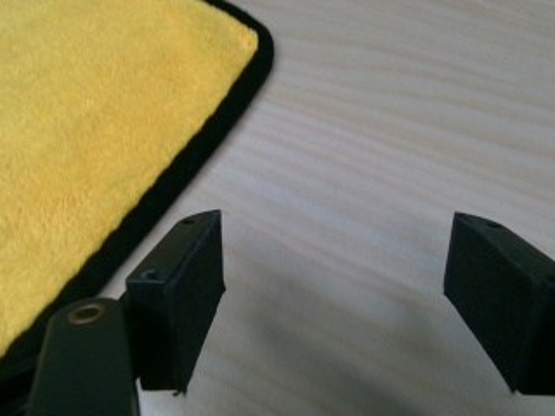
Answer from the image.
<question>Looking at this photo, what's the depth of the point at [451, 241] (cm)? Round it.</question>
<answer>9</answer>
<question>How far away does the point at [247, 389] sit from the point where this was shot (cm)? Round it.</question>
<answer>11</answer>
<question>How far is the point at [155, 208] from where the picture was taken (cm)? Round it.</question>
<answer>14</answer>
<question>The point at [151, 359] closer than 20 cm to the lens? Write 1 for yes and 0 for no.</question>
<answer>1</answer>
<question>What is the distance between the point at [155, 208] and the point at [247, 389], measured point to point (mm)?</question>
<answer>69</answer>
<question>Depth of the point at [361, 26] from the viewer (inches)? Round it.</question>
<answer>7</answer>
